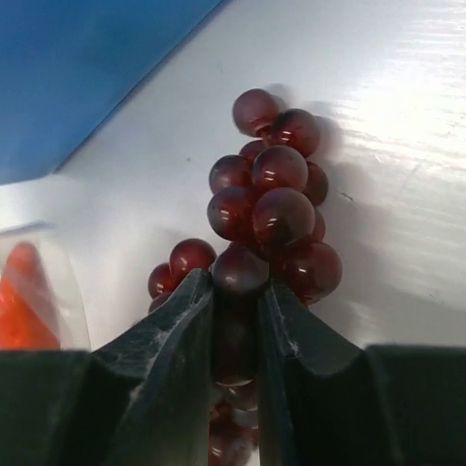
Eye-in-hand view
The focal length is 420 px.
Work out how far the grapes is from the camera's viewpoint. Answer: Estimated at 13.9 cm.
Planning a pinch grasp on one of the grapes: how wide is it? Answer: That'd be about 2.1 cm.
